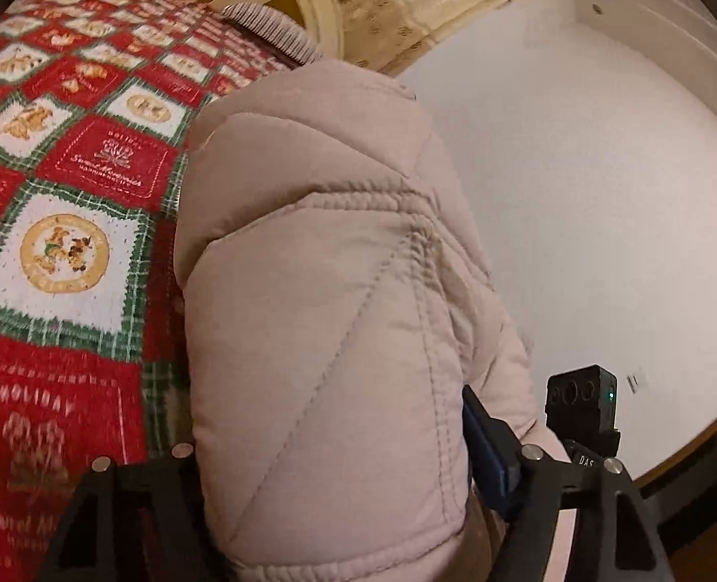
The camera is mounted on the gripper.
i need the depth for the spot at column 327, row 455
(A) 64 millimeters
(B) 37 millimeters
(A) 64 millimeters
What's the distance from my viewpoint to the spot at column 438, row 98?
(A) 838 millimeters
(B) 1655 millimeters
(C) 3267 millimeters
(B) 1655 millimeters
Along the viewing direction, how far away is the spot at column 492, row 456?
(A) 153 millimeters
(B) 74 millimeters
(B) 74 millimeters
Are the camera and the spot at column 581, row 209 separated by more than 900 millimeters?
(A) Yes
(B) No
(A) Yes
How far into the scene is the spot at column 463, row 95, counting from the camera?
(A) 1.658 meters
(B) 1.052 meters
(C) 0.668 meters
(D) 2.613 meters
(A) 1.658 meters
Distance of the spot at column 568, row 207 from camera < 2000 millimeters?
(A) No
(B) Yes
(B) Yes
